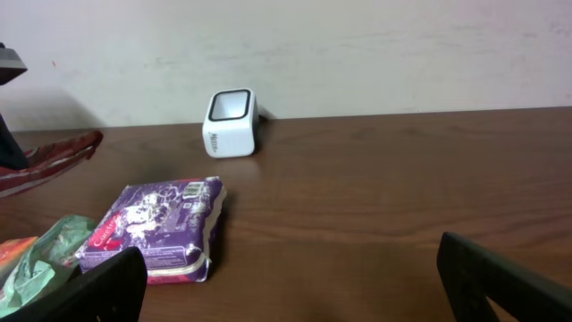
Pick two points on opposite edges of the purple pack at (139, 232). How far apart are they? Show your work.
Real size ≈ 12.4 cm
Edge pixels: (91, 235), (214, 228)
Apparent size = √((214 - 91)² + (235 - 228)²) = 123 px
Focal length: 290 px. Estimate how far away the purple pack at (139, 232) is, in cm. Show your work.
Distance = focal length × real size / apparent size = 290 × 12.4 / 123 = 29.2 cm
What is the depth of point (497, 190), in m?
0.35
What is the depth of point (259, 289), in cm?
28.1
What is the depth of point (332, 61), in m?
0.55
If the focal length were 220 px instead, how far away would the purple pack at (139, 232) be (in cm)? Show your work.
Distance = focal length × real size / apparent size = 220 × 12.4 / 123 = 22.2 cm
